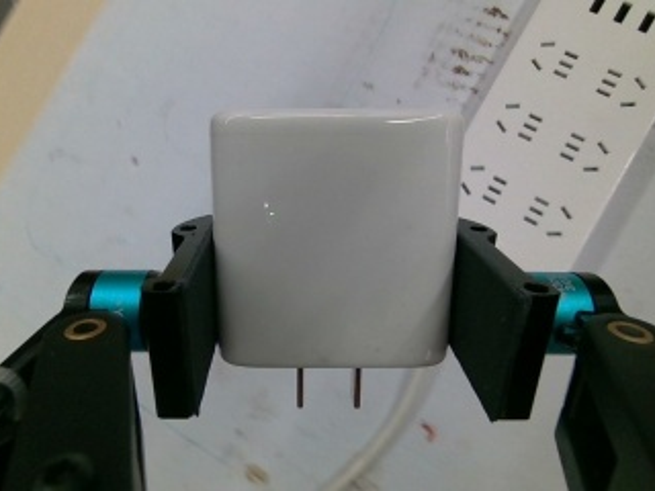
Estimate the distance from the camera to the white plug adapter at column 332, row 236. Round it.
9 centimeters
